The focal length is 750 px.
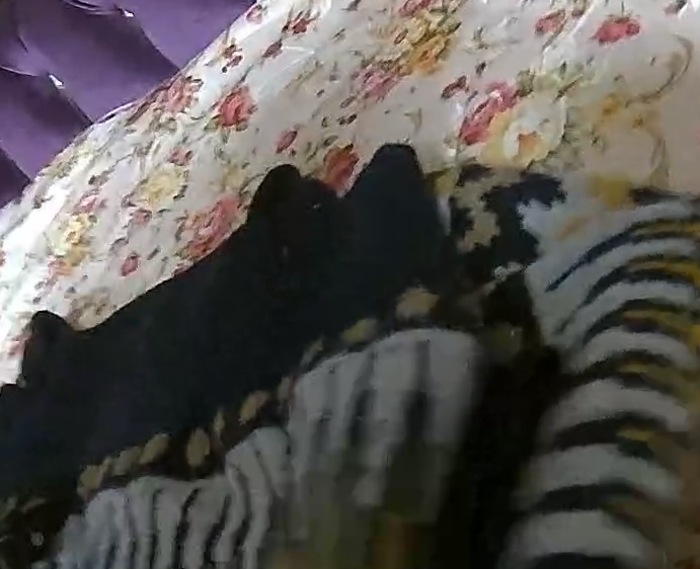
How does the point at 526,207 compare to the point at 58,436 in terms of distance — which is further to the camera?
the point at 58,436

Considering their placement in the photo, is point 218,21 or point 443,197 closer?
point 443,197

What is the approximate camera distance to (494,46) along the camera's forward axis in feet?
0.801

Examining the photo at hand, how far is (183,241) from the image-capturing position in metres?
0.322

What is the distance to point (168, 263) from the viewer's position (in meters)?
0.321

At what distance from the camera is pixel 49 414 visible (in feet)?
0.969

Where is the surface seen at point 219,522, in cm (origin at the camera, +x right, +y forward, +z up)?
(-3.1, 16.9, -5.5)

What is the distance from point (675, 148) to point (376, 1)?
190mm

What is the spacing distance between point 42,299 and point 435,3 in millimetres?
276

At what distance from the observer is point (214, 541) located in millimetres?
165

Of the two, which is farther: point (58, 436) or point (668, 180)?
point (58, 436)

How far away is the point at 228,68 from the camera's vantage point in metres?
0.382

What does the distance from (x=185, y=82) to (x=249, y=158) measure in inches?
4.38

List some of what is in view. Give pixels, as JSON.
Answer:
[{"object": "striped sleeve", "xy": [570, 529]}]

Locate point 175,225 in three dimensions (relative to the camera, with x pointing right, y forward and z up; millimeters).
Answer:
(-78, 336, 28)

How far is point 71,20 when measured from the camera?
1.604ft

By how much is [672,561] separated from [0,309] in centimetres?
44.2

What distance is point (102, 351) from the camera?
300 millimetres
